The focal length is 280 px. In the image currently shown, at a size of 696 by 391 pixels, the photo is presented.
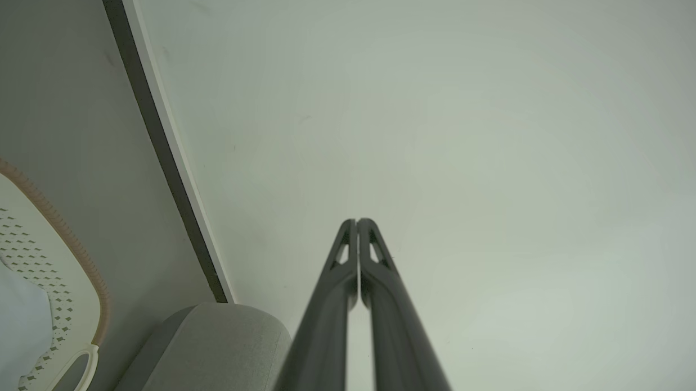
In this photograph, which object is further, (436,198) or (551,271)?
(551,271)

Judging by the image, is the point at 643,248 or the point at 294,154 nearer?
the point at 294,154

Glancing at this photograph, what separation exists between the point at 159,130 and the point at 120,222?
0.224m

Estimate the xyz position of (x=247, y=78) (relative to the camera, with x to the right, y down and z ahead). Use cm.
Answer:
(-20.9, -24.3, 57.7)

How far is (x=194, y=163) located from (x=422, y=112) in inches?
21.85

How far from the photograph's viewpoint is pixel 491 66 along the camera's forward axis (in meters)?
0.548

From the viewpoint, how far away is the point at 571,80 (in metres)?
0.551

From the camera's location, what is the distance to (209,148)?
66.1 cm

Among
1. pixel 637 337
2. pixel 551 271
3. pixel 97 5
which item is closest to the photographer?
pixel 97 5

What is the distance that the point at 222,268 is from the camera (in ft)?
2.813

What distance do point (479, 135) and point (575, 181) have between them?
29.1 centimetres

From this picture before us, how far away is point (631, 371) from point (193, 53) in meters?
1.958

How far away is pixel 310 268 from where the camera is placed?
0.840 m

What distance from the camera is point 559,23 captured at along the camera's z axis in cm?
50.4

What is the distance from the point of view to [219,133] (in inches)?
25.21

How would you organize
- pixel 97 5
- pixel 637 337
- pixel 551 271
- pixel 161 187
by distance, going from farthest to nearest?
pixel 637 337
pixel 551 271
pixel 161 187
pixel 97 5

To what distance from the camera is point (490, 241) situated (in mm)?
767

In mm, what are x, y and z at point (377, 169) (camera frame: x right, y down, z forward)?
(71, -62, 668)

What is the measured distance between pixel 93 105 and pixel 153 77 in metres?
0.125

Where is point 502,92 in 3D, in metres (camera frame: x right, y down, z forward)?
(0.322, -0.215, 0.571)

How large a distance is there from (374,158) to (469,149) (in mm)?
220

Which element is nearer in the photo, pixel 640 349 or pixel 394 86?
pixel 394 86

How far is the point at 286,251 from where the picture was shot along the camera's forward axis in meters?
0.813
